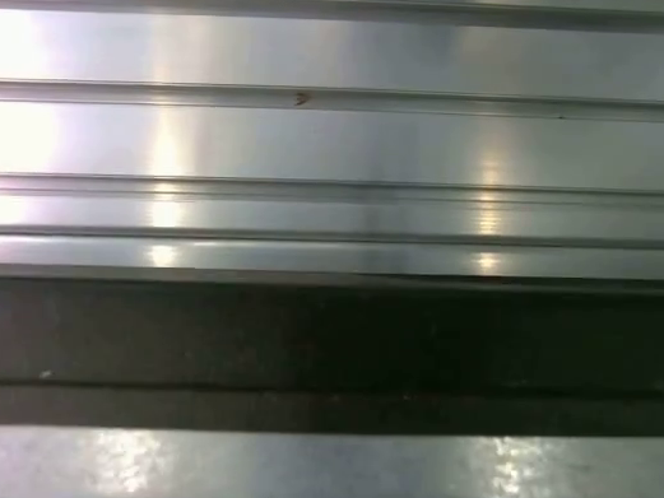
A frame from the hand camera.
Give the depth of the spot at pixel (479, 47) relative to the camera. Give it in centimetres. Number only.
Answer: 22.2
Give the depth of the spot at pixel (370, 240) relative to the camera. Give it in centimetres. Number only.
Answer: 23.1
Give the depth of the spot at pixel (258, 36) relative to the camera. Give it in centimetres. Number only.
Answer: 21.6
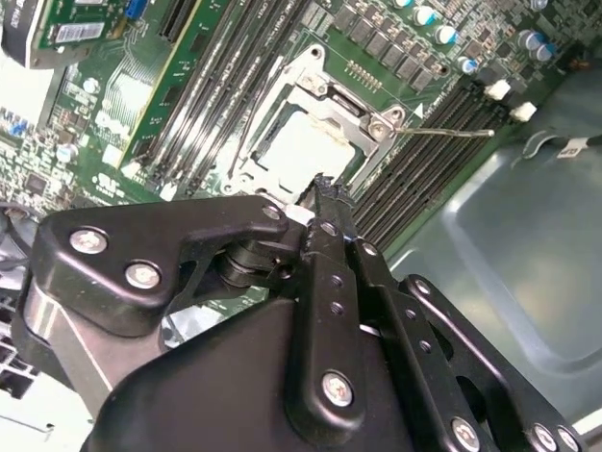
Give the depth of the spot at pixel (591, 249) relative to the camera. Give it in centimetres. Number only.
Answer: 15.0
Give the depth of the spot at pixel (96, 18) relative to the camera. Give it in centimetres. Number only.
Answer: 15.8
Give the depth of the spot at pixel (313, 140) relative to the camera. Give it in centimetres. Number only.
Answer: 21.5
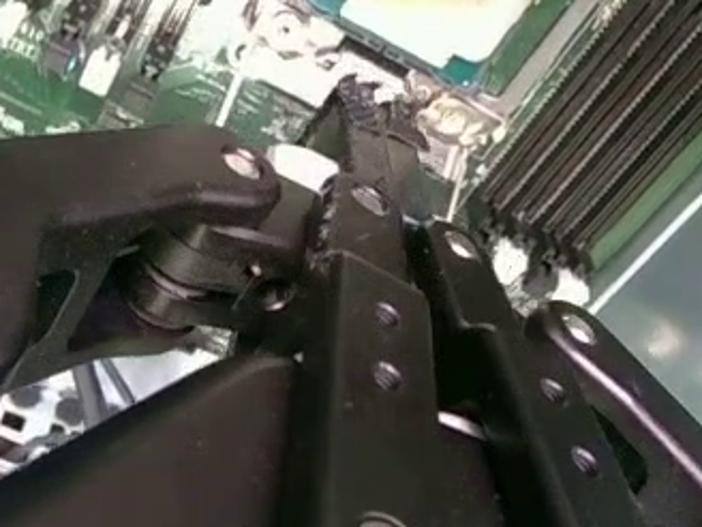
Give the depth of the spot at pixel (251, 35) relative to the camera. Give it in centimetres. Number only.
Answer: 20.0
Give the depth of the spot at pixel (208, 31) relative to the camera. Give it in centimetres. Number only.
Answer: 20.1
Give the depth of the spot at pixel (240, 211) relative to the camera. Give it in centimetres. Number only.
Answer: 11.0
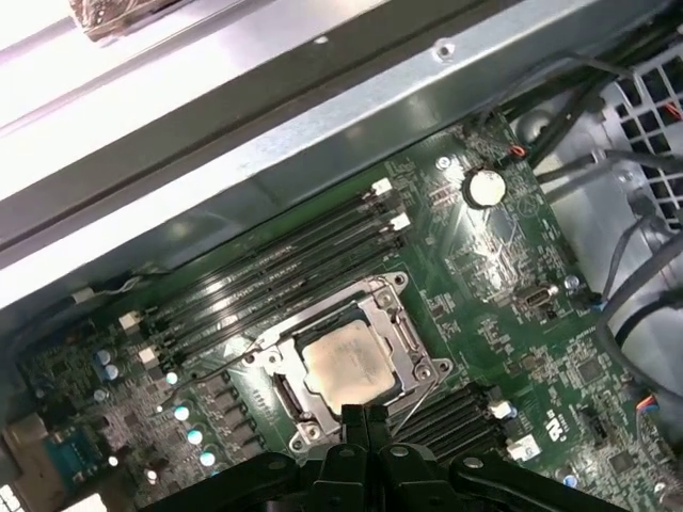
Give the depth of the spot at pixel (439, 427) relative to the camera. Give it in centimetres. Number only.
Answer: 23.7
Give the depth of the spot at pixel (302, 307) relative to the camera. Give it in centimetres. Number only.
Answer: 23.4
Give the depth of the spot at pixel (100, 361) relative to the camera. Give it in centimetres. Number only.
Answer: 22.5
